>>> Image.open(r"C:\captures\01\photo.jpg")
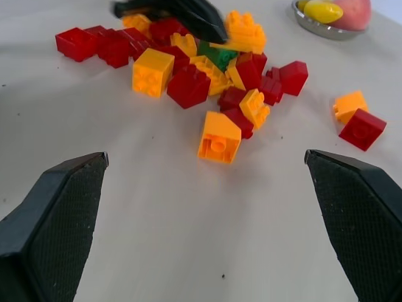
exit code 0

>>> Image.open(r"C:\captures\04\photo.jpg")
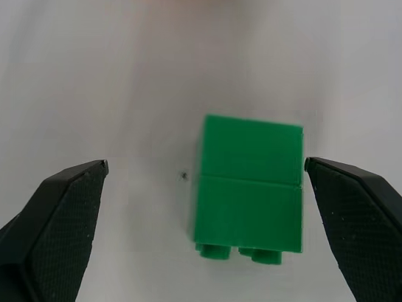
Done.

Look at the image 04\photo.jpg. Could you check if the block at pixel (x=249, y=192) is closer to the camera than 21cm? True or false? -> True
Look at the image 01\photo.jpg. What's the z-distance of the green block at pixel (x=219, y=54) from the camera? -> 33.2cm
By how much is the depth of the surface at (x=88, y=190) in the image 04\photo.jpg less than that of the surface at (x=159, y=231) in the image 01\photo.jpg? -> 11.5cm
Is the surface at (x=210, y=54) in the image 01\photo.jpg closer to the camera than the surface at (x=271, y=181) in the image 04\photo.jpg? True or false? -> False
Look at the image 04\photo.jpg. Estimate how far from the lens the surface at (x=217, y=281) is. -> 10.4cm
